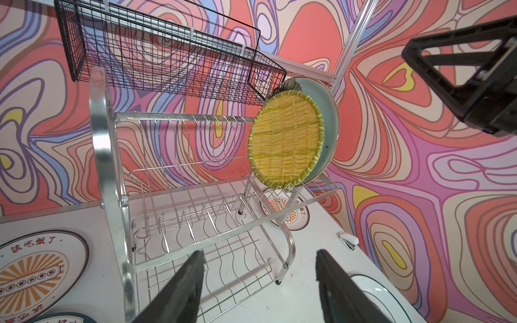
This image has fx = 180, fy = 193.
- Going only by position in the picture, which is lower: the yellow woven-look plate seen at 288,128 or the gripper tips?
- the gripper tips
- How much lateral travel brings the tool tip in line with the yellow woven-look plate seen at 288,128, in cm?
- 5.9 cm right
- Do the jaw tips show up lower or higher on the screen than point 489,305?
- higher
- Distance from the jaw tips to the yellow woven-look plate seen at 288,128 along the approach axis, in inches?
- 11.1 in
